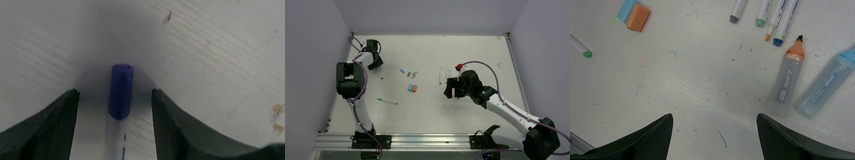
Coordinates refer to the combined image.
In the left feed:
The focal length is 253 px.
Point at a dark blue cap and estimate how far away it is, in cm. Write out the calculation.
Position in the image: (120, 89)
Edge pixels: (118, 120), (123, 64)
Span in the image = √((123 − 118)² + (120 − 64)²) = 56 px
True span ≈ 3.4 cm
Depth = focal length × true span / span in the image = 253 × 3.4 / 56 = 15.4 cm
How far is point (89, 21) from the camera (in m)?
0.141
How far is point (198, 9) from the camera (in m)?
0.141
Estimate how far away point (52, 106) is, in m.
0.116
